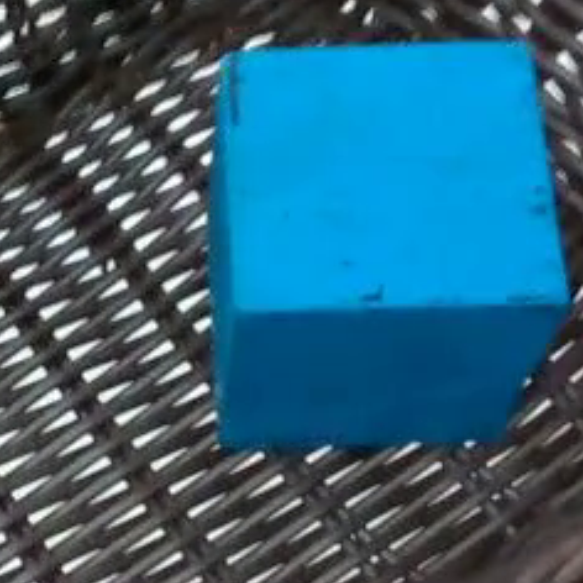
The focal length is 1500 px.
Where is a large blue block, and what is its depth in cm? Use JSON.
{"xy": [386, 238], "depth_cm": 21.0}
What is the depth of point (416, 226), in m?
0.211
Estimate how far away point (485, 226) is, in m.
0.212
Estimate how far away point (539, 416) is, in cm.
28.6
